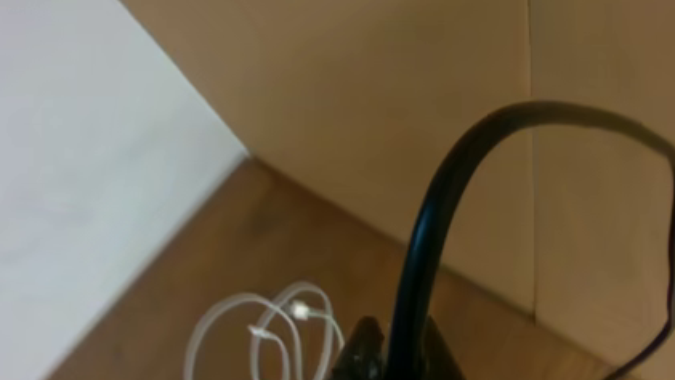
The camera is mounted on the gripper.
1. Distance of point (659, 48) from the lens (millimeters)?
around 162 mm
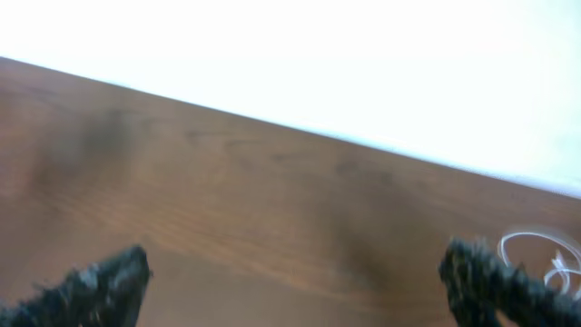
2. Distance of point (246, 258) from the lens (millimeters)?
around 471 mm
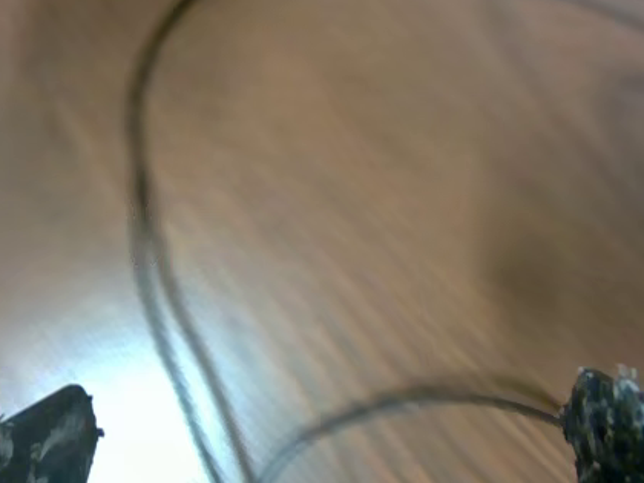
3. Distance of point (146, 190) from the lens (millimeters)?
around 292 mm
